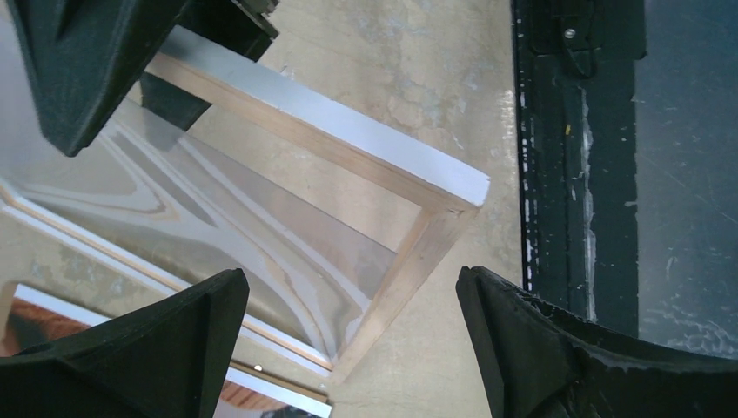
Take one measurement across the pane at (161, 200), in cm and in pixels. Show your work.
Physical span ≈ 14.9 cm
Edge pixels: (132, 251), (197, 141)
Span in the image = √((197 − 132)² + (251 − 141)²) = 128 px
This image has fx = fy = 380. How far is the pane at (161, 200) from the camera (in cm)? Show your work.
Depth = focal length × physical span ÷ span in the image = 380 × 14.9 ÷ 128 = 44.2 cm
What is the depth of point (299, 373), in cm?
42.1
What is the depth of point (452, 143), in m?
0.398
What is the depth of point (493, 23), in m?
0.389
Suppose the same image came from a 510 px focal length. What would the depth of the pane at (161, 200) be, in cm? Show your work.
Depth = focal length × physical span ÷ span in the image = 510 × 14.9 ÷ 128 = 59.4 cm
